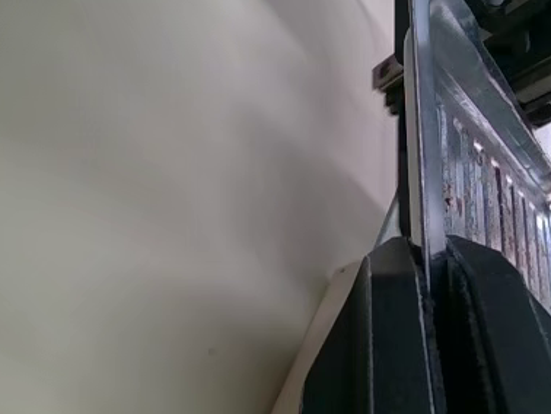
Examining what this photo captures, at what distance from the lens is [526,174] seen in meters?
0.175

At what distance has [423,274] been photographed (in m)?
0.074

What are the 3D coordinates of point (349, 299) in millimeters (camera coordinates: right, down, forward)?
(10, 12, 74)

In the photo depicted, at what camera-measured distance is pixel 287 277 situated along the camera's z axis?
0.237m

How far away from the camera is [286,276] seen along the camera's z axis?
0.237 metres

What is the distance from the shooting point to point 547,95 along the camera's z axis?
150 millimetres

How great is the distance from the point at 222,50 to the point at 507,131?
135 mm

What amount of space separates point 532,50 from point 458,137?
34 mm

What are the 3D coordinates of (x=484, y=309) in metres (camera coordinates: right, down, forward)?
(0.025, 0.012, 0.065)

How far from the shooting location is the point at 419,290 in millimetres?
70

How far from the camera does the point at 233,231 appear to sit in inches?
8.67

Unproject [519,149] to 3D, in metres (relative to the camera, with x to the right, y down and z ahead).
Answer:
(0.074, -0.018, 0.167)

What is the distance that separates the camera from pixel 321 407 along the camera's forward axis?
0.061 metres

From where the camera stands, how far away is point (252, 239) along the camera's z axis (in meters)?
0.227
